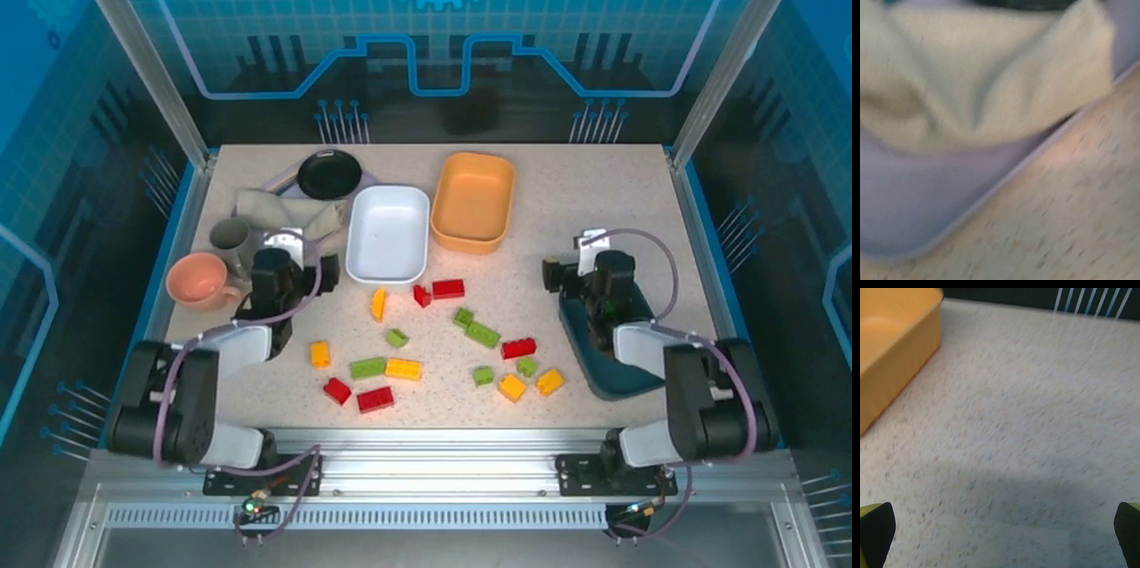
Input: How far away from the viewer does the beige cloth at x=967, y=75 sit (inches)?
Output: 8.7
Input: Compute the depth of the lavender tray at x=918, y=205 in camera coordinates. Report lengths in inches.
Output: 8.2
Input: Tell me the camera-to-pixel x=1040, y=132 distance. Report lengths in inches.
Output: 8.7
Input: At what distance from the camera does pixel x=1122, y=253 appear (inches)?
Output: 7.4
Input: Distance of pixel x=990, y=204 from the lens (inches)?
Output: 8.2
